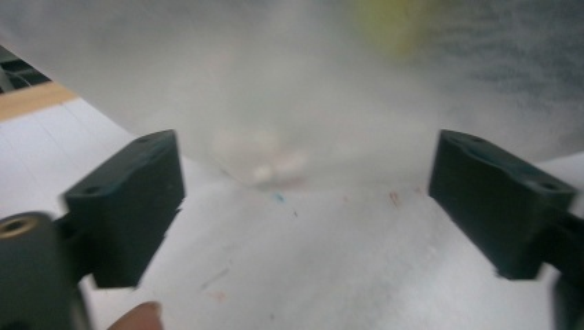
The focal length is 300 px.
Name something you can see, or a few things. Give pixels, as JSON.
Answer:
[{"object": "bag", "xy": [310, 88]}]

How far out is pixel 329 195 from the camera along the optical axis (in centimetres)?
26.6

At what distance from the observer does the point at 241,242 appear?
0.23 meters

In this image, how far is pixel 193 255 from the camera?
0.22 meters

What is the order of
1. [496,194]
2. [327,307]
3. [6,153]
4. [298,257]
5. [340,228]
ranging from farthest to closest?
[6,153] → [340,228] → [298,257] → [327,307] → [496,194]

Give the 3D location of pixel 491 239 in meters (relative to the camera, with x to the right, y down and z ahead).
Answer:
(0.050, 0.019, 0.075)

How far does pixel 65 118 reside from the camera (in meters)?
0.32

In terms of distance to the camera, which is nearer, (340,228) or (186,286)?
(186,286)

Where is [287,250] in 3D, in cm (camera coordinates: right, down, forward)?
(-0.4, 6.4, 22.5)

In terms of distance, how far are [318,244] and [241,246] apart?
5.9 cm

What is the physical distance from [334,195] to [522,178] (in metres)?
0.20

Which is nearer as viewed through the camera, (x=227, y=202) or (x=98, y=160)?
(x=227, y=202)

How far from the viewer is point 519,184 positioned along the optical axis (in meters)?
0.07

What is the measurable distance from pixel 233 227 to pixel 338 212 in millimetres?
88

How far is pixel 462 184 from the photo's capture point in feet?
0.28

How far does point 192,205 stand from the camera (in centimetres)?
24.7

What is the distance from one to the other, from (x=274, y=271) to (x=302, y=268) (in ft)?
0.07

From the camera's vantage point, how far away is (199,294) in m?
0.20
